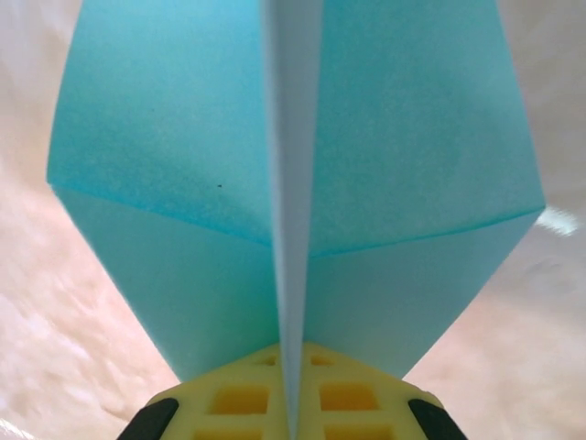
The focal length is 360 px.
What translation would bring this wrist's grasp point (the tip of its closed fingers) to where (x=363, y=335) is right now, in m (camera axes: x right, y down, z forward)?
(0.019, -0.004, 0.008)

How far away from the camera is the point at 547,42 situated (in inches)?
4.15

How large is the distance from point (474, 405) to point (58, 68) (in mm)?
205

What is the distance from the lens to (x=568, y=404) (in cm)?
12.8

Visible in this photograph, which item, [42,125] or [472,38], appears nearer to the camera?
[472,38]

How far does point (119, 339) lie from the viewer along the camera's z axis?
0.161 metres

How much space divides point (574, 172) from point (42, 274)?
0.693 ft

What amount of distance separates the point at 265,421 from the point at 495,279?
100 millimetres

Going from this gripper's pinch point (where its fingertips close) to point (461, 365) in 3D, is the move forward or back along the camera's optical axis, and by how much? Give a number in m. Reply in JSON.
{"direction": "forward", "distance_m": 0.039}

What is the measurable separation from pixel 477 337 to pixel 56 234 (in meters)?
0.175

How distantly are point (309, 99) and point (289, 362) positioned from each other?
0.082 m

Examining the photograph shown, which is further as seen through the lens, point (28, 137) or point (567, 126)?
point (28, 137)

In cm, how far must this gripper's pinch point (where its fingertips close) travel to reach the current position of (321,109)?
7.8

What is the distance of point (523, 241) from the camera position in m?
0.119

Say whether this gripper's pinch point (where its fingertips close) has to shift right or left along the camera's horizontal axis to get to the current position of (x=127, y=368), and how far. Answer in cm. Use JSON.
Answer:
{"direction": "left", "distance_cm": 7.7}

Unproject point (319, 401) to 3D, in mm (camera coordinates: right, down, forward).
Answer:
(5, 31, 63)

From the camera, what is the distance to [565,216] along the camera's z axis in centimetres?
11.5

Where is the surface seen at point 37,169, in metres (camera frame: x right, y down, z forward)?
(-0.107, -0.023, 0.149)

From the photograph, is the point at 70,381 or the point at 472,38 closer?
the point at 472,38

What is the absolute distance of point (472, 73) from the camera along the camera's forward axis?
112 mm

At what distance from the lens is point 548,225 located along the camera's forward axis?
0.116m

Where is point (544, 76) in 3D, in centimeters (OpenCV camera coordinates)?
(7.6, -4.4, 10.7)

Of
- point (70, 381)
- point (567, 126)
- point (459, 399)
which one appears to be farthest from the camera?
point (70, 381)

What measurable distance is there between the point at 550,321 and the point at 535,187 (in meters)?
0.047

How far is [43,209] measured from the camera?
0.153 m

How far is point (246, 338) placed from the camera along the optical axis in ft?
0.322

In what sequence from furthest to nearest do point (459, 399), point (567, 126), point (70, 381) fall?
point (70, 381) > point (459, 399) > point (567, 126)
